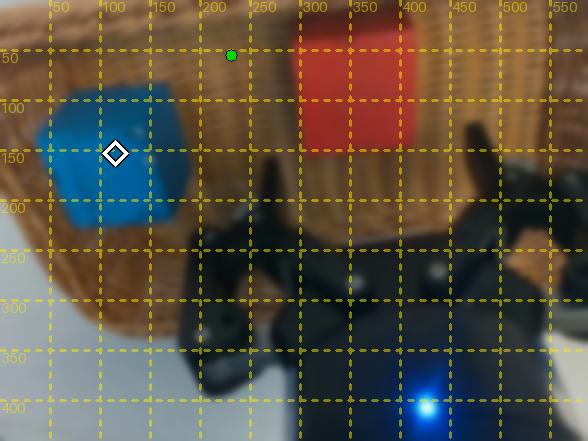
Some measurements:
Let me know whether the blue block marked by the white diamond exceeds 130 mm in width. no
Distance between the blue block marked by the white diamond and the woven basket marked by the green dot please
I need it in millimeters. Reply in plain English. In the real scene, the blue block marked by the white diamond and the woven basket marked by the green dot are separated by 76 mm, point to point.
